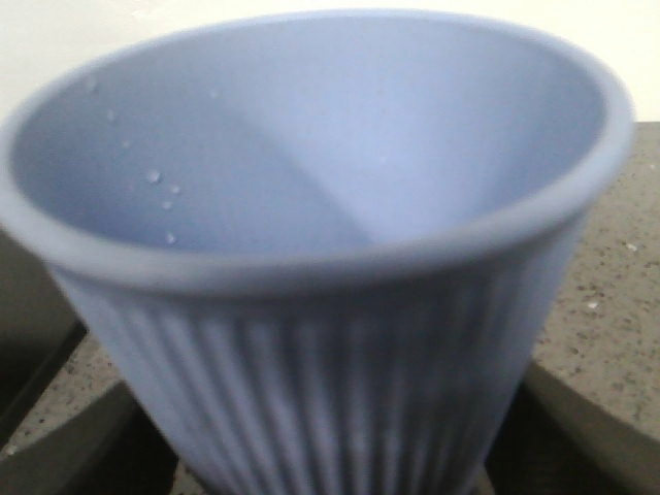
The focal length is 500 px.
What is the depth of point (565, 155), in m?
0.07
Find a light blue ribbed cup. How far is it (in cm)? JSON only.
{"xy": [307, 219], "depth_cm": 12.8}
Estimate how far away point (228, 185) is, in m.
0.12
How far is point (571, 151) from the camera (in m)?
0.07
